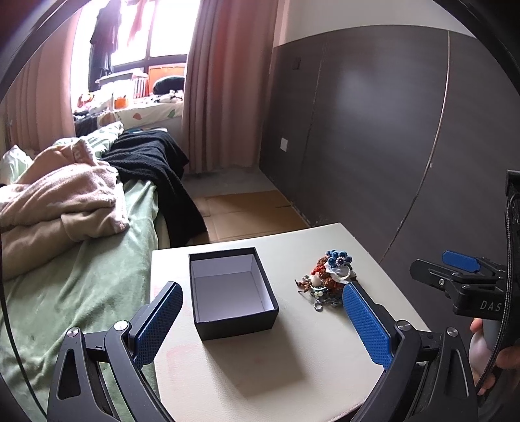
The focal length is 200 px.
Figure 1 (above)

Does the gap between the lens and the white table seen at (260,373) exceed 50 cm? no
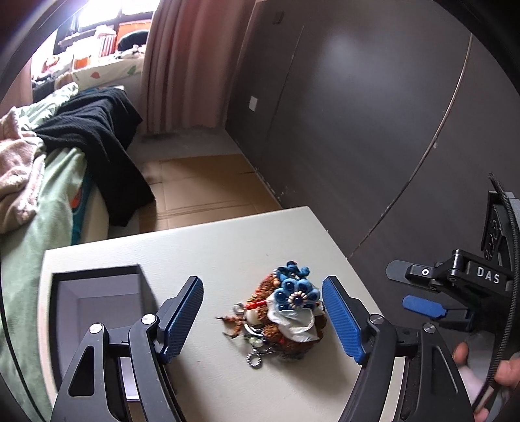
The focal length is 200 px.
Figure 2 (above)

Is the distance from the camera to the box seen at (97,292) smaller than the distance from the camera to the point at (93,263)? yes
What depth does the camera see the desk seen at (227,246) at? 25.0 cm
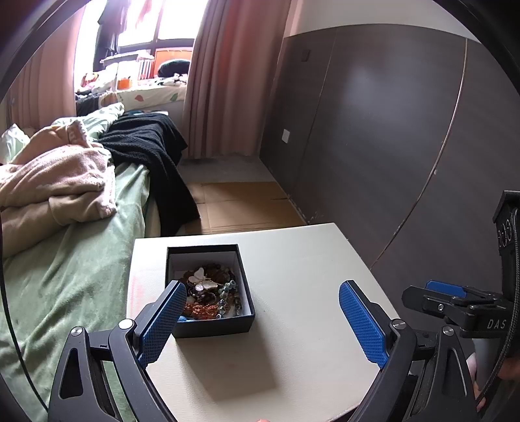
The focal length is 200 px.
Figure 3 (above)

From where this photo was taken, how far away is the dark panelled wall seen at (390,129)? 56.8 cm
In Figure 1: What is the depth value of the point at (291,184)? 134.4 cm
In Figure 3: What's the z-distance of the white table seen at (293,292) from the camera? 30.5 cm
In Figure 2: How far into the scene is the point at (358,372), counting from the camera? 16.4 cm
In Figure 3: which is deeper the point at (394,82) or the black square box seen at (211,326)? the point at (394,82)
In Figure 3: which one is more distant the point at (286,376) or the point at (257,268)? the point at (257,268)
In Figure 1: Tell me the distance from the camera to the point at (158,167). 62.6 cm
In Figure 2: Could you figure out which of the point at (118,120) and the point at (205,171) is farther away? the point at (205,171)
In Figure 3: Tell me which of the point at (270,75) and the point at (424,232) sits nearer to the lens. the point at (424,232)
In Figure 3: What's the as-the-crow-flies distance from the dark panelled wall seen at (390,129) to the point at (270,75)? 111.7 cm
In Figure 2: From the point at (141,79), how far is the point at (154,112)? 27.4 cm
